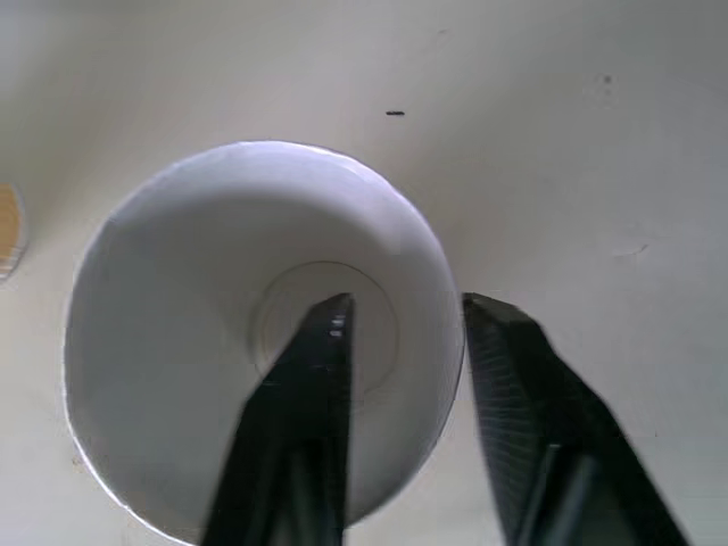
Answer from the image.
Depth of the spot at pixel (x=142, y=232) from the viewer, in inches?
Roughly 3.4in from the viewpoint.

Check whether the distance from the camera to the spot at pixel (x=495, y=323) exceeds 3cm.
yes

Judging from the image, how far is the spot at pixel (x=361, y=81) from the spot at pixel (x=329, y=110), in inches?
0.7in or so.

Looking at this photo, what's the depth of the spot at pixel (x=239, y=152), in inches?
Around 3.2in.

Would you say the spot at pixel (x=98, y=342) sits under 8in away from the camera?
yes

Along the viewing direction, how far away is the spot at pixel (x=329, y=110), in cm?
That's 17.0cm.

